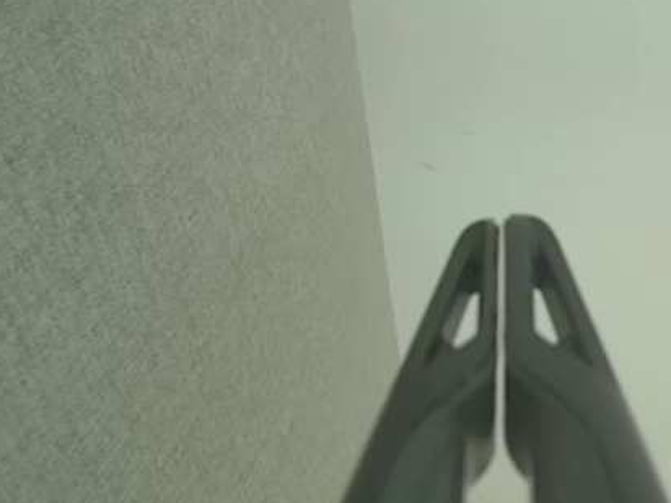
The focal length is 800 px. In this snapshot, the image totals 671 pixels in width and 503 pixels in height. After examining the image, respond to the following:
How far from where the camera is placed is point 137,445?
0.276 m

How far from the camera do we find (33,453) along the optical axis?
23.2 cm

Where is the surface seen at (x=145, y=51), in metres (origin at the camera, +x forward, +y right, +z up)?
(0.276, -0.061, 0.067)

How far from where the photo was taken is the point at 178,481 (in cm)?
30.0

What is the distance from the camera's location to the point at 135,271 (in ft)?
0.898

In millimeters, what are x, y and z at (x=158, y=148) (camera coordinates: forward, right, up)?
(286, -59, 36)

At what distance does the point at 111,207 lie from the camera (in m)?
0.263

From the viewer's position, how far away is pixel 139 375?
0.276m

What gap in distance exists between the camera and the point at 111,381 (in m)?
0.263

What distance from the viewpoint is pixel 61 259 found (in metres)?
0.241

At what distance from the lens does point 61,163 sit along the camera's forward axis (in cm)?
24.0
